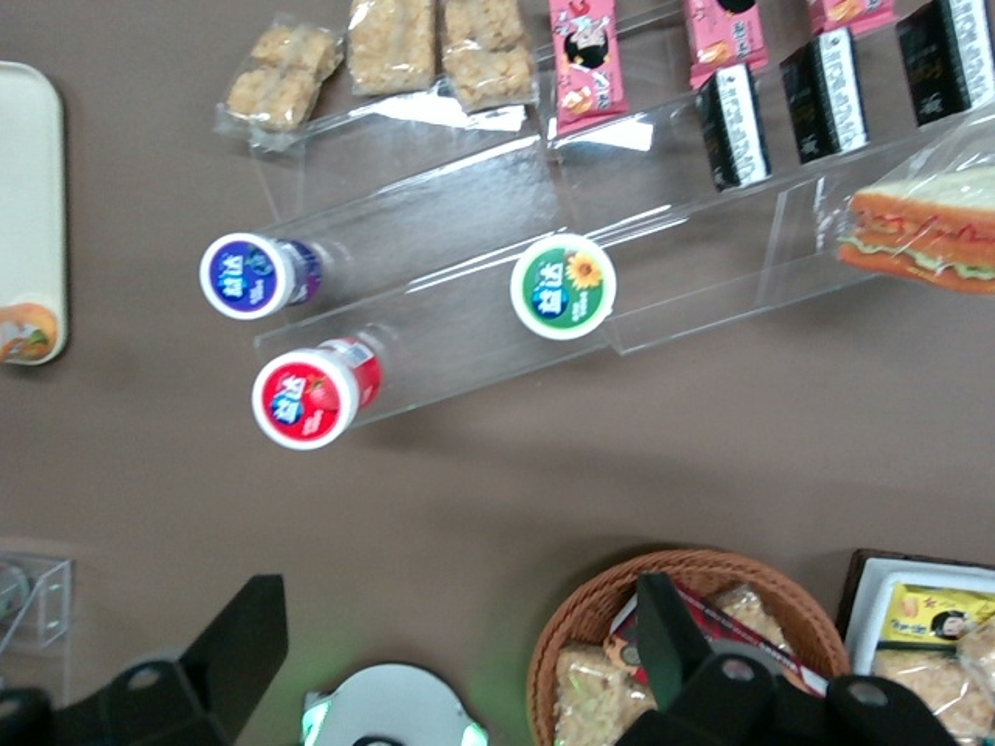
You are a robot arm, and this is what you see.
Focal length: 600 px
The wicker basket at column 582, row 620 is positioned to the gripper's right.
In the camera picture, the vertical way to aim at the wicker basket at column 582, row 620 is down.
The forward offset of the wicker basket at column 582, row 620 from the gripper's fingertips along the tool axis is 376 mm.
